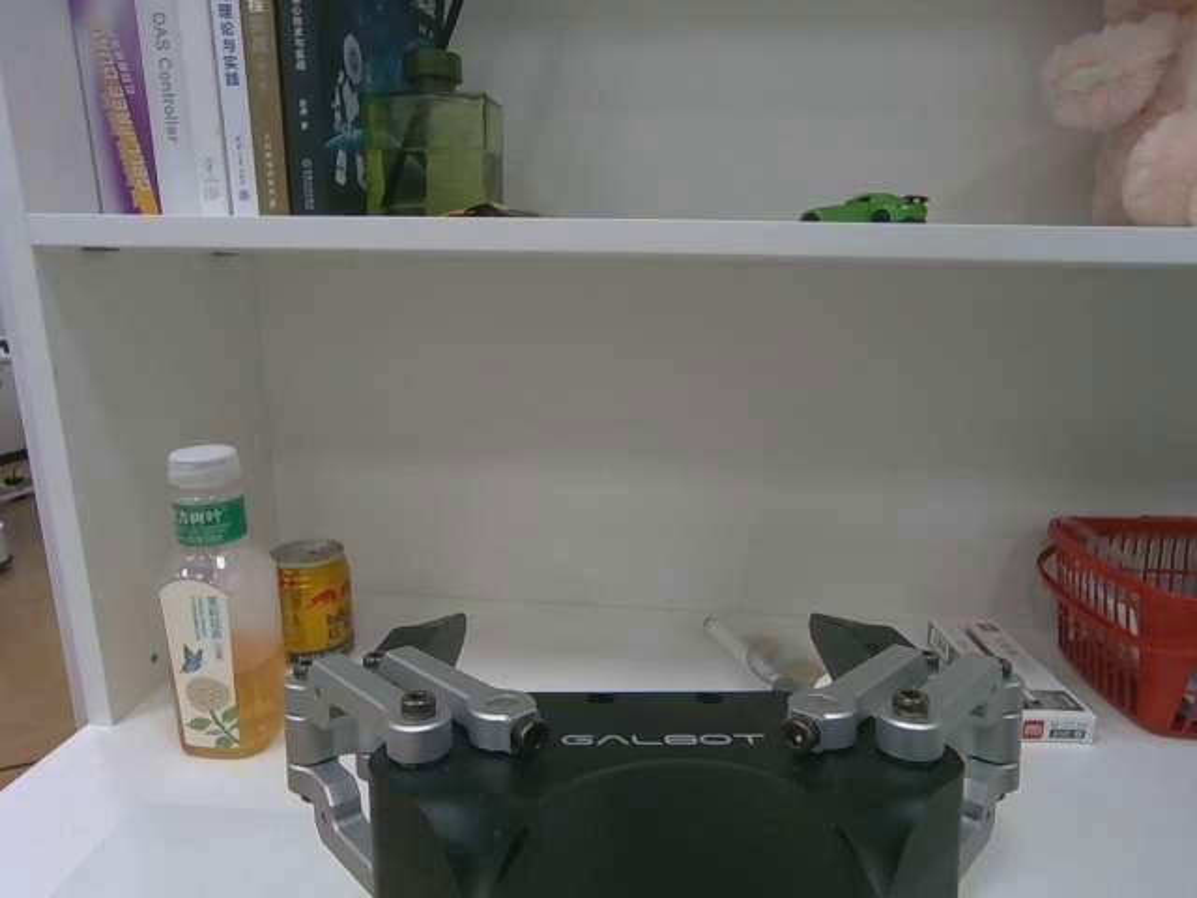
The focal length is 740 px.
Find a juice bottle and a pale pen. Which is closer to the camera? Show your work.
Juice bottle: pixel (219, 607), depth ≈ 45.8 cm
Pale pen: pixel (739, 648), depth ≈ 62.0 cm
Depths: 45.8 < 62.0
Closer: juice bottle
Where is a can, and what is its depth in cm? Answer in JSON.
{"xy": [315, 595], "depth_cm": 58.6}
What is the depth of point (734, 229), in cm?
39.9
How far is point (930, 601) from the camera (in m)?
0.693
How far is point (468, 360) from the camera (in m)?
0.674
